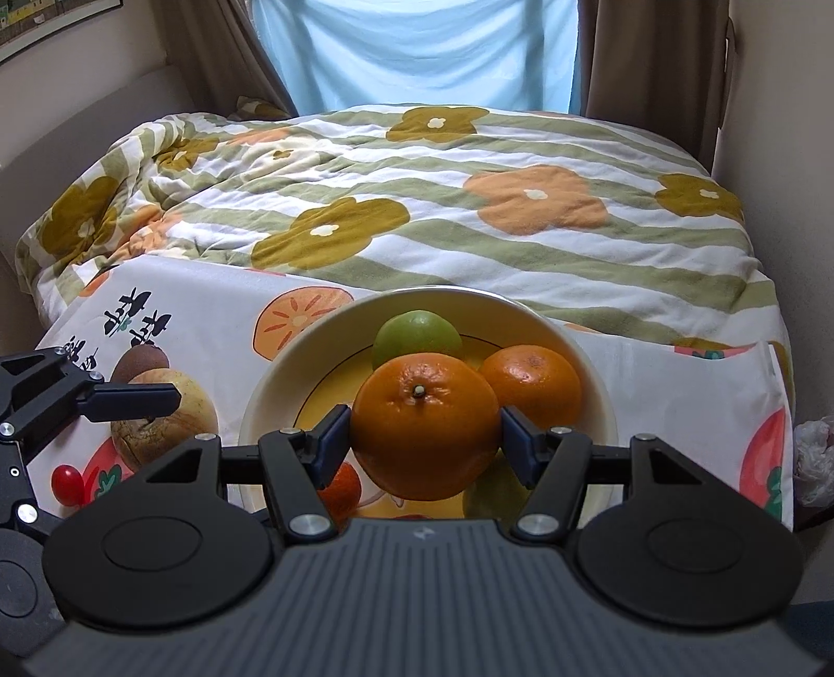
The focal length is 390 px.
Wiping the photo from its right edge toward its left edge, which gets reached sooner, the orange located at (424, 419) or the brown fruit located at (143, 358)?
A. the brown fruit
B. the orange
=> B
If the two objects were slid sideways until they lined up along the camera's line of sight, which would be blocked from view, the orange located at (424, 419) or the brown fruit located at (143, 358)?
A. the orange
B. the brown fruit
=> B
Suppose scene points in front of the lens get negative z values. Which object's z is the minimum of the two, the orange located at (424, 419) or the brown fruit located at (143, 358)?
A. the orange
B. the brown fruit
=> B
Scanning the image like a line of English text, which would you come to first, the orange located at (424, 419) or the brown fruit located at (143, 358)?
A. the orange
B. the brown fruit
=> B
